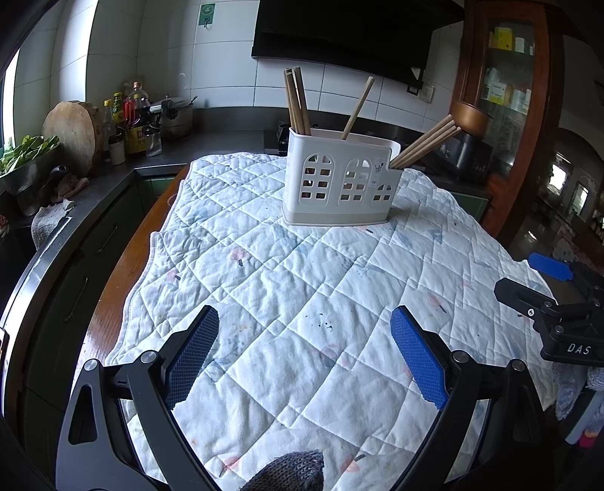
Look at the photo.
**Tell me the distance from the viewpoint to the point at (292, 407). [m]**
0.161m.

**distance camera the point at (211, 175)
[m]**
0.493m.

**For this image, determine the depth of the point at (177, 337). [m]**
0.078m.

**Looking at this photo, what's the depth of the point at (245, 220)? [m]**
0.364m.

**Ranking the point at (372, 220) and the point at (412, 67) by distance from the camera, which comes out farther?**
The point at (412, 67).

